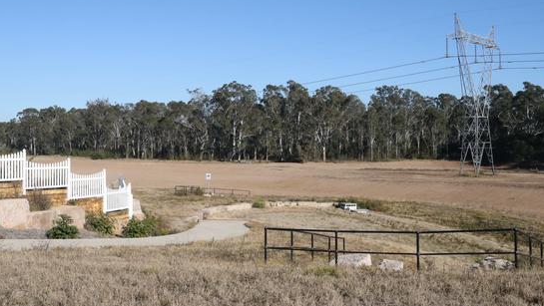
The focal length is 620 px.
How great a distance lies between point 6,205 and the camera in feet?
58.2

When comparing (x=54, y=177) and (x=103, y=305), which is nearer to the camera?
(x=103, y=305)

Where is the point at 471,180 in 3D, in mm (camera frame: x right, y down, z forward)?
(20057, 2813, 62677)

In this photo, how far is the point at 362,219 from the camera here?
105 ft

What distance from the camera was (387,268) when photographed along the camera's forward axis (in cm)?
1127

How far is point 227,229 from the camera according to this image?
2227 centimetres

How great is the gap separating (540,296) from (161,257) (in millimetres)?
7349

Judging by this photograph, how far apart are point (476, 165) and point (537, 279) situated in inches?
2555

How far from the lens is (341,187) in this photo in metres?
57.9

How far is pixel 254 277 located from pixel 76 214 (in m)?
12.4

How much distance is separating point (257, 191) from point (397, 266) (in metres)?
40.0

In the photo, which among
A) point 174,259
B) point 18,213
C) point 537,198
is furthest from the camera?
point 537,198

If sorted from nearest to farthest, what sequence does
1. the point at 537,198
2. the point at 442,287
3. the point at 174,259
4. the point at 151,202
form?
the point at 442,287 < the point at 174,259 < the point at 151,202 < the point at 537,198

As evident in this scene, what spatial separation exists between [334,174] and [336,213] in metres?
41.3

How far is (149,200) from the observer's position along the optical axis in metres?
36.9

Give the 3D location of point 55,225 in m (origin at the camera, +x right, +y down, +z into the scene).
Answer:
(-6.63, 2.23, 18.79)

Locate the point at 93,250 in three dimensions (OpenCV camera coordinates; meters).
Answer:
(-3.98, 2.18, 13.71)

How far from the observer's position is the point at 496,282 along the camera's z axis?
8.64 m

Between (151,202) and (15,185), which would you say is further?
(151,202)

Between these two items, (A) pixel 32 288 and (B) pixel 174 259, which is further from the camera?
(B) pixel 174 259

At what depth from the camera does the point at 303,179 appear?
6773 cm

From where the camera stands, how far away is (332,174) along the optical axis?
75760 mm

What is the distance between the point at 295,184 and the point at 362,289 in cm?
5390
